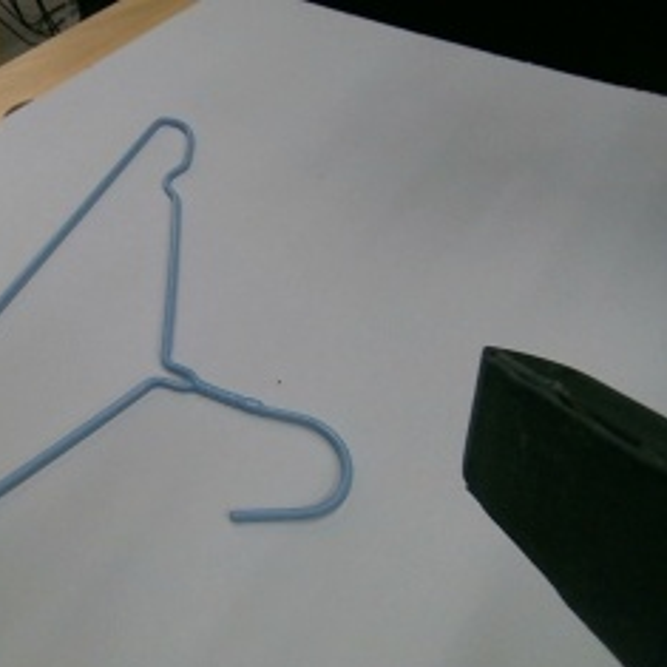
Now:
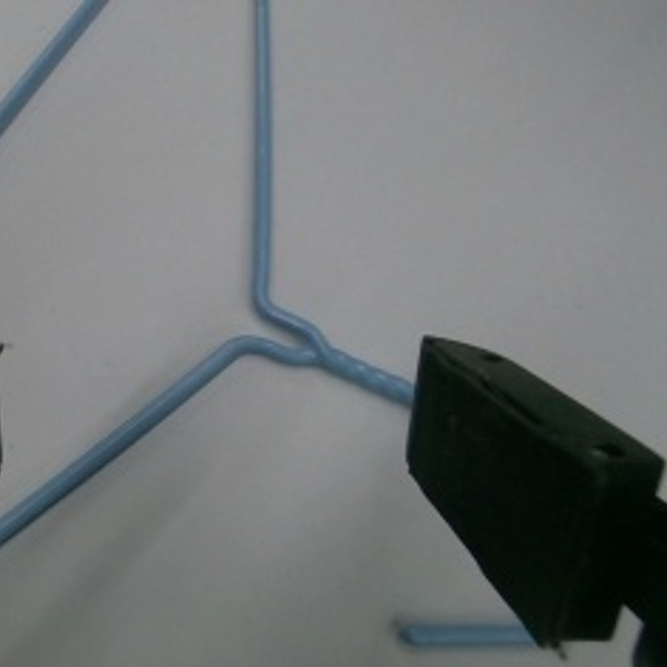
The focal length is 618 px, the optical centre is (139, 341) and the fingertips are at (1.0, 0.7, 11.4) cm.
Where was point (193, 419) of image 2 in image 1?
[123, 421]
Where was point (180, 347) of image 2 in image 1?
[119, 385]
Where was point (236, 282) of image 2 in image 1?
[153, 349]
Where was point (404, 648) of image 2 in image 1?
[231, 523]
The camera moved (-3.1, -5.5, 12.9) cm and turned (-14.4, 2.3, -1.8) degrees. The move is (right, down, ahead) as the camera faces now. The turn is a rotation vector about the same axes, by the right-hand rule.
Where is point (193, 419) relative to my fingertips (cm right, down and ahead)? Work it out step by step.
Same point in image 1: (123, 421)
Lens distortion: small
Without the rotation = (123, 421) rotated by (14.4, -2.3, 1.8) degrees = (98, 264)
Disparity in y = 264 - 419 = -155 px
Pixels from centre = 264 - 341 = -77 px
Depth = (focal length * move down - pixels from centre * move ahead) / disparity = (618 * (-5.5) - (-77) * 12.9) / (-155) = (-3399 - (-993.3)) / (-155) = -2405.7 / (-155) = 15.5 cm
Right of the camera = (x - centre x) * depth / focal length = (193 - 139) * 15.5 / 618 = 1.4 cm
Down from the camera = (y - centre y) * depth / focal length = (419 - 341) * 15.5 / 618 = 2.0 cm
Offset = (right, down, depth) - fingertips = (1.4, 2.0, 15.5) - (1.0, 0.7, 11.4) = (0.4, 1.3, 4.1) cm
Between the fingers? no
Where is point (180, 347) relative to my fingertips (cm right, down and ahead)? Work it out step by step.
Same point in image 1: (119, 385)
Lens distortion: small
Without the rotation = (119, 385) rotated by (14.4, -2.3, 1.8) degrees = (95, 227)
Disparity in y = 227 - 347 = -120 px
Pixels from centre = 227 - 341 = -114 px
Depth = (focal length * move down - pixels from centre * move ahead) / disparity = (618 * (-5.5) - (-114) * 12.9) / (-120) = (-3399 - (-1470.6)) / (-120) = -1928.4 / (-120) = 16.1 cm
Right of the camera = (x - centre x) * depth / focal length = (180 - 139) * 16.1 / 618 = 1.1 cm
Down from the camera = (y - centre y) * depth / focal length = (347 - 341) * 16.1 / 618 = 0.2 cm
Offset = (right, down, depth) - fingertips = (1.1, 0.2, 16.1) - (1.0, 0.7, 11.4) = (0.1, -0.5, 4.7) cm
Between the fingers? no
